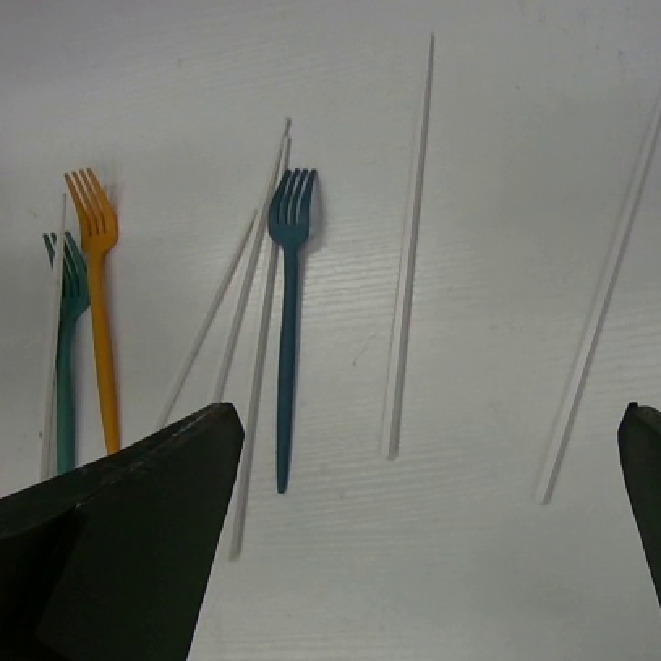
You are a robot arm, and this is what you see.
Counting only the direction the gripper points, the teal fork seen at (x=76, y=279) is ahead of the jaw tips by 0.180 m.
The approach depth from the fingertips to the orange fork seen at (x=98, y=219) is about 0.207 m.
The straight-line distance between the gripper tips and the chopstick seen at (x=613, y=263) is 0.202 m.
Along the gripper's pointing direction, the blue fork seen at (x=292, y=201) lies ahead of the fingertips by 0.196 m.
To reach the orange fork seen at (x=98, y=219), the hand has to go left.
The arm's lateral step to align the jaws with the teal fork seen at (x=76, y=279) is 0.204 m left.
